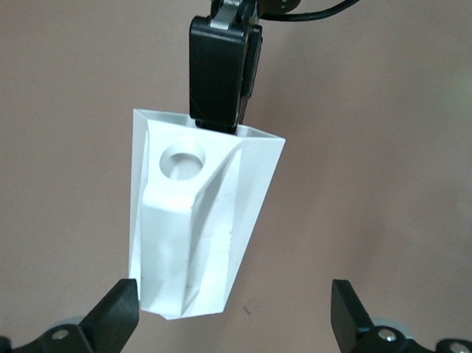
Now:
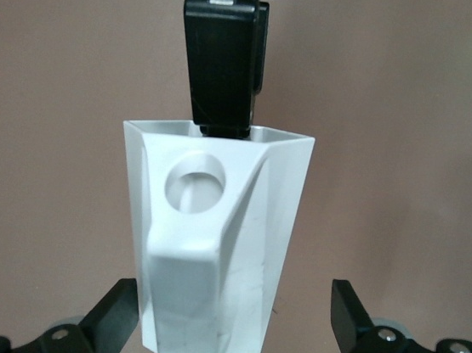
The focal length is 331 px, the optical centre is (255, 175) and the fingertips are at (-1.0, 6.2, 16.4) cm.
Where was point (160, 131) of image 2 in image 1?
[162, 120]
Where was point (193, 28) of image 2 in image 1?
[195, 43]
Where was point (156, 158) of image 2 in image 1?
[156, 138]
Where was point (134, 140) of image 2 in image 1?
[141, 124]
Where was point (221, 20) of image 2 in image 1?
[217, 40]
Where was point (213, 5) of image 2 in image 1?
[212, 28]
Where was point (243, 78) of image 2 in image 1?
[232, 85]
